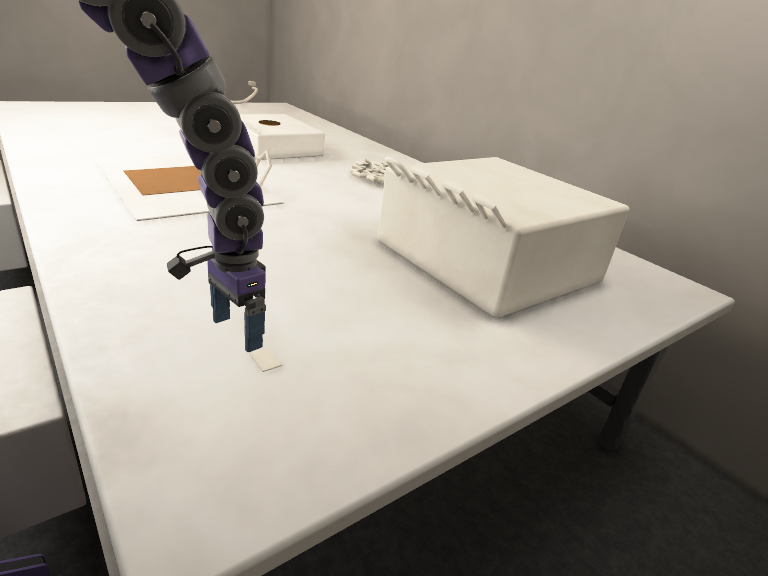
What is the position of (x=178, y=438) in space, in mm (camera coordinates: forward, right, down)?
(849, -352, 257)

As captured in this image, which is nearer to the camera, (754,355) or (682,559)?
(682,559)

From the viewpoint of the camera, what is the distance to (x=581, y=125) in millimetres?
2122

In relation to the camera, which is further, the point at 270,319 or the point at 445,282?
the point at 445,282

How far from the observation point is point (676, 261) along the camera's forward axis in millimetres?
1925

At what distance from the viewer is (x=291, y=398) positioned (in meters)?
0.966

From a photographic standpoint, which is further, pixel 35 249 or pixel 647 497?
pixel 647 497

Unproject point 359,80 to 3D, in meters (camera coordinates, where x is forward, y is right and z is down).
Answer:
(3.308, -0.163, -1.383)

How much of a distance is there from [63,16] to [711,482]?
449.4 cm

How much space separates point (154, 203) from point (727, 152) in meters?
1.991

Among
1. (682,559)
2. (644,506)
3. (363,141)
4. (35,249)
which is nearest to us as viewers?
(35,249)

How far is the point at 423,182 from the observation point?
4.570 feet

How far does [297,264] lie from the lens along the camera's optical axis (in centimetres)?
146.2

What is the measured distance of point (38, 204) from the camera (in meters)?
1.620

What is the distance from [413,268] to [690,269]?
1.136m

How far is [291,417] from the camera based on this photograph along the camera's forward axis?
0.922 m

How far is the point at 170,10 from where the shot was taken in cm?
55.1

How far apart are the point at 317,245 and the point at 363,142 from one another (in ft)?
4.924

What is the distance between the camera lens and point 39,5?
10.609ft

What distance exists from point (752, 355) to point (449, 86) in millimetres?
1874

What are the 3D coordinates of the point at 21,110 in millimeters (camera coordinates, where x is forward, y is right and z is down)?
(2642, -1930, -945)

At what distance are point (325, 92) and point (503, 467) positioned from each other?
2927 millimetres

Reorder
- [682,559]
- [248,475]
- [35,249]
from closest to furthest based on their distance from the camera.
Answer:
[248,475], [35,249], [682,559]
